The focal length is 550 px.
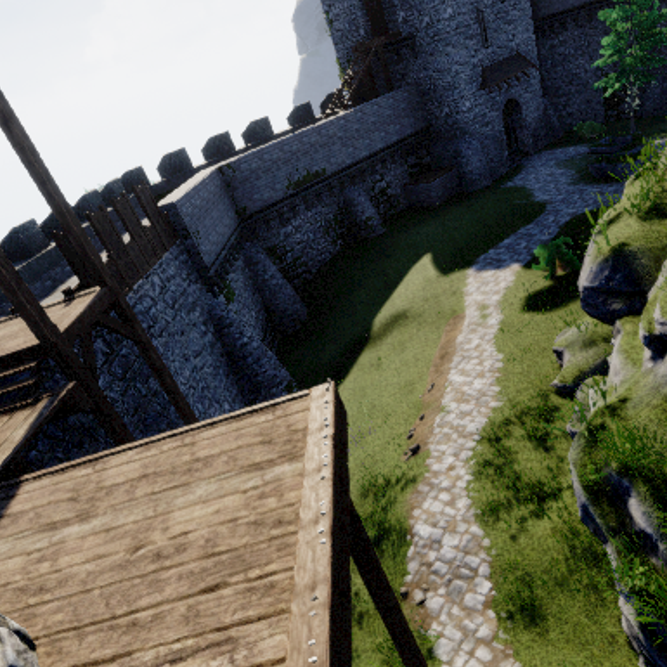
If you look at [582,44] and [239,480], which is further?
[582,44]

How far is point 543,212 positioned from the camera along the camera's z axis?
28251 millimetres

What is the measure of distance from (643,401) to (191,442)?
21.1 feet

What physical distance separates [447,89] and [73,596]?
37.9 meters

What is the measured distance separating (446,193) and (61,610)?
36.5 metres

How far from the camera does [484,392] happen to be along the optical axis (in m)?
15.7

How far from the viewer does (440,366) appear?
1887cm

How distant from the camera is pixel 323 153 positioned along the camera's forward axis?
33.6 meters

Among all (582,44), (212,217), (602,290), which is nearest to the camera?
(602,290)

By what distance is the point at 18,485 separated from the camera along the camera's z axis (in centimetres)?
748

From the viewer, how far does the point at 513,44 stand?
39.7 meters

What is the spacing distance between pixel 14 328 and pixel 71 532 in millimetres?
8513

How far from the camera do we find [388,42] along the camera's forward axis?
38151 mm

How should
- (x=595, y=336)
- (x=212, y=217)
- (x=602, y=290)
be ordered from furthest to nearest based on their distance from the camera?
(x=212, y=217) > (x=595, y=336) > (x=602, y=290)

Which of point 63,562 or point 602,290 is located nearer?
point 63,562

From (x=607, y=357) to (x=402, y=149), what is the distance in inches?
1112

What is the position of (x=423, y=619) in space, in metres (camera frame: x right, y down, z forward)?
(1.79, 5.71, 10.23)

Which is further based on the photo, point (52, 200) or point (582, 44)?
point (582, 44)

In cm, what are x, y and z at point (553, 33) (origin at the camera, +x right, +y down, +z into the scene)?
(1702, -2246, 4433)

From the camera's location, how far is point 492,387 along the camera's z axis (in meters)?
15.7

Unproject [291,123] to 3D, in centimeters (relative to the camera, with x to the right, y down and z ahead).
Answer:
(-231, -1295, 3836)

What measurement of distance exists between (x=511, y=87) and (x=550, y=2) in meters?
8.88

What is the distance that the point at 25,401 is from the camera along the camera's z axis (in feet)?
34.3
